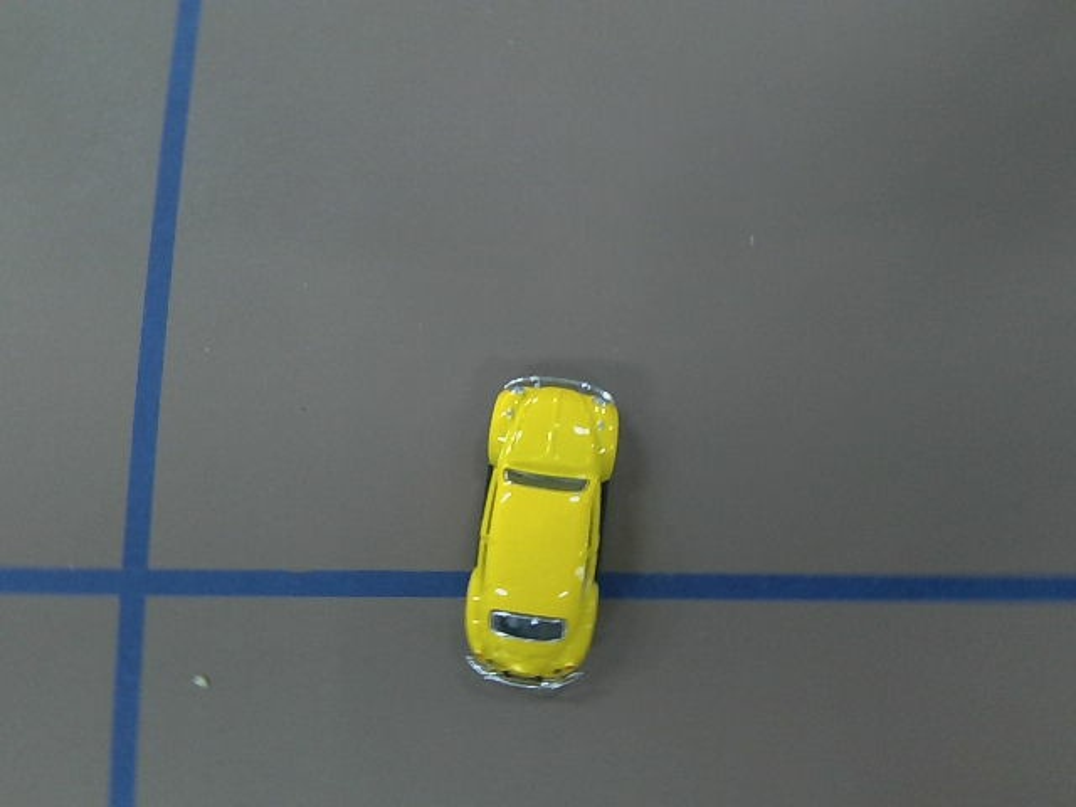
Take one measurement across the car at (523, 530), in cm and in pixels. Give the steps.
Physical span ≈ 4.2 cm
Endpoints: (481, 525), (598, 540)
Apparent span = sqrt((598 - 481)^2 + (540 - 525)^2) = 118 px
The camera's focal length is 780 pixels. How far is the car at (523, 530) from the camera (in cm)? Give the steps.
Depth = focal length * physical span / apparent span = 780 * 4.2 / 118 = 27.8 cm
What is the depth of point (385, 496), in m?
0.304
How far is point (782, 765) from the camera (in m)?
0.288
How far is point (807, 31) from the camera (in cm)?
33.1
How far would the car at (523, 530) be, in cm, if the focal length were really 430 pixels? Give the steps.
Depth = focal length * physical span / apparent span = 430 * 4.2 / 118 = 15.3 cm
